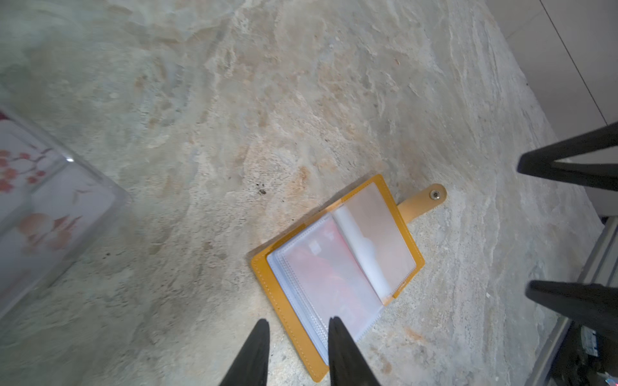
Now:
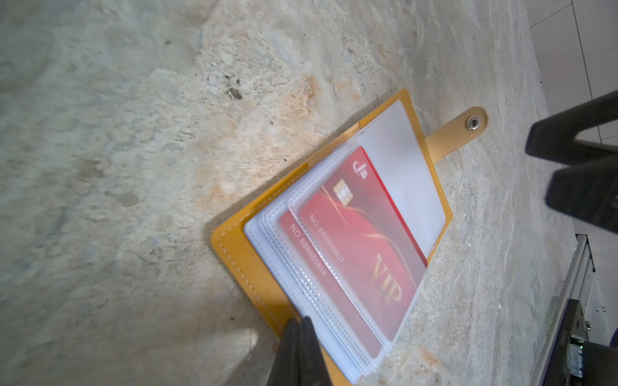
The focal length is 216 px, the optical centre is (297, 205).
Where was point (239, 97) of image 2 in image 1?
[265, 193]
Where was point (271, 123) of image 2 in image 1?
[283, 201]
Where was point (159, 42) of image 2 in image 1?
[226, 179]
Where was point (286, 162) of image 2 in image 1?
[293, 221]
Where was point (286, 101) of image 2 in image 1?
[290, 186]
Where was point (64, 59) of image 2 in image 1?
[193, 201]
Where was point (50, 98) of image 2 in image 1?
[191, 219]
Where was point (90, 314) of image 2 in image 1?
[214, 308]
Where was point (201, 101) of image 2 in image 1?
[247, 201]
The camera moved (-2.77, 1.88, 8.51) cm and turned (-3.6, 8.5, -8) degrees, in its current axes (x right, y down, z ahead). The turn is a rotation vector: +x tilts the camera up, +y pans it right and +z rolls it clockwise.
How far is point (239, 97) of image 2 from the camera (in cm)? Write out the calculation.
Match in image 1: (265, 193)
Lens distortion: small, but non-square pixels can throw off triangulation
Depth by eye ≈ 9.9 cm
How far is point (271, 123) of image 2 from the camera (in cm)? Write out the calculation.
Match in image 1: (283, 201)
Lens distortion: small
With the camera's turn undone = (283, 201) rotated by (3.6, -8.5, 8) degrees = (252, 183)
Shift in y = 183 - 123 = 60 px
Pixels from centre = 183 - 205 = -22 px
Depth = (focal length · move down - pixels from centre · move ahead) / shift = (216 · 1.88 - (-22) · 8.51) / 60 = (406.08 - (-187.22)) / 60 = 593.3 / 60 = 9.9 cm
